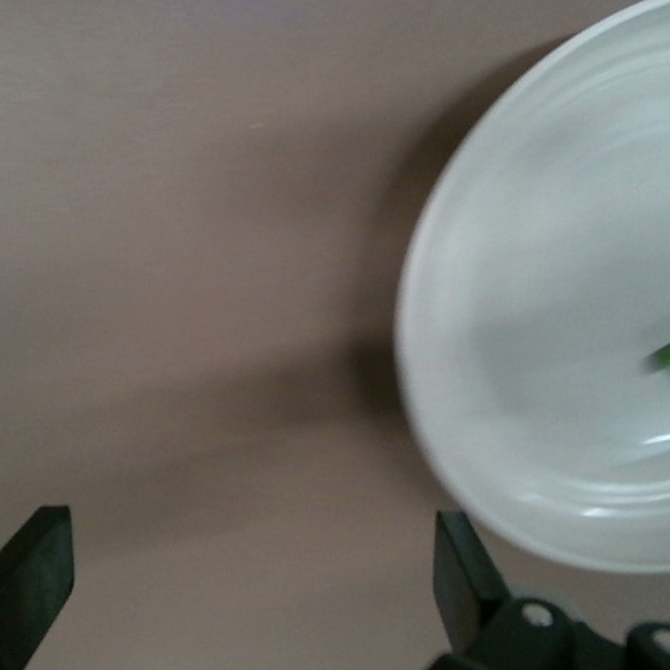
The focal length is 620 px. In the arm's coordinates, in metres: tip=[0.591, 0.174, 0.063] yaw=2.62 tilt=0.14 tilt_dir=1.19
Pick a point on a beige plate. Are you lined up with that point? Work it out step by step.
Beige plate: at (503, 315)
Going straight down, the gripper lands at: (264, 415)
Gap right in the image ≈ 0.084 m
Gap up in the image ≈ 0.038 m
Image right, in the arm's axes = (cos(yaw), sin(yaw)) = (cos(2.62), sin(2.62)) = (-0.867, 0.498)
Image up, in the arm's axes = (-sin(yaw), cos(yaw)) = (-0.498, -0.867)
Move = gap right × image right + gap up × image up = 0.084 × (-0.867, 0.498) + 0.038 × (-0.498, -0.867) = (-0.092, 0.009) m
Goal = tip + move = (0.591, 0.174) + (-0.092, 0.009) = (0.499, 0.183) m
Distance to move = √((-0.092)² + 0.009²) = 0.092 m
Lined up (within 0.02 m)? 0.092 ≥ 0.02, so no
